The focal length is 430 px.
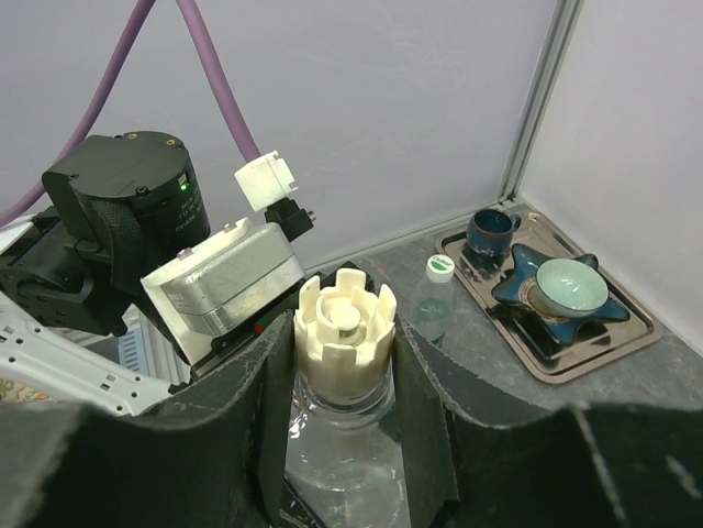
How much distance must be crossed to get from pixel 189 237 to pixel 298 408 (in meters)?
0.121

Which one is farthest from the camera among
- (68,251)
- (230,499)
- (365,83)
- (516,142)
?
(516,142)

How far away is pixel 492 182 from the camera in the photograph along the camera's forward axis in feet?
3.146

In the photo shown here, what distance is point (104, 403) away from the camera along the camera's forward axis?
0.435m

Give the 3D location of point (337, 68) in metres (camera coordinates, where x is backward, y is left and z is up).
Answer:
(-0.626, 0.017, 0.287)

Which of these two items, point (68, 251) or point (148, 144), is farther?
point (68, 251)

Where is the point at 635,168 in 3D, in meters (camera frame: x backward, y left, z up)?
(-0.713, -0.479, 0.161)

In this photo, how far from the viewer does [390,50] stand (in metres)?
0.641

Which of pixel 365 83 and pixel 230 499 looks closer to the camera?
pixel 230 499

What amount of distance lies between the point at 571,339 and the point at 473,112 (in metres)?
0.436

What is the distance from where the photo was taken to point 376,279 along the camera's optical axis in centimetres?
79.3

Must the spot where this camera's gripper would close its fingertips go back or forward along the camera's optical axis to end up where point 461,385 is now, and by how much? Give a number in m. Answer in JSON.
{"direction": "back", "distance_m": 0.063}

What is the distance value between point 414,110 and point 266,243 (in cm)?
65.3

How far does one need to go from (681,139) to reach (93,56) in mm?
804

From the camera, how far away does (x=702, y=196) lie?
63.3 cm

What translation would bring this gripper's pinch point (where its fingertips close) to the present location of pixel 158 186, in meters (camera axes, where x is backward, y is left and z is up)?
(-0.048, 0.086, 0.057)

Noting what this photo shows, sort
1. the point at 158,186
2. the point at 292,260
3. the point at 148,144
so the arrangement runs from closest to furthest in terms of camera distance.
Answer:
the point at 292,260 → the point at 158,186 → the point at 148,144

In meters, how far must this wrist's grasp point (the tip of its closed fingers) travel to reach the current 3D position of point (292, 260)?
0.031

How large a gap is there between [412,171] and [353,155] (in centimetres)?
14.5

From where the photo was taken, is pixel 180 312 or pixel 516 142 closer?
pixel 180 312

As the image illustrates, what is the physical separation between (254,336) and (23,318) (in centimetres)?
35.9

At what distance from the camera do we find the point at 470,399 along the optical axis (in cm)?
7.8

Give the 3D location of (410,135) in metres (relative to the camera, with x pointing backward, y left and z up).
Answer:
(-0.770, -0.109, 0.231)

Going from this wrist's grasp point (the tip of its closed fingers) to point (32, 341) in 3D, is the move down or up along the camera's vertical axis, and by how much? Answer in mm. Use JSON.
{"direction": "down", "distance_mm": 55}

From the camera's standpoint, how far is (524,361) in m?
0.668

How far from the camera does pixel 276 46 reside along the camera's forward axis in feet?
1.862

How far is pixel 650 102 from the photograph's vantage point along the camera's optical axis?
0.658 meters
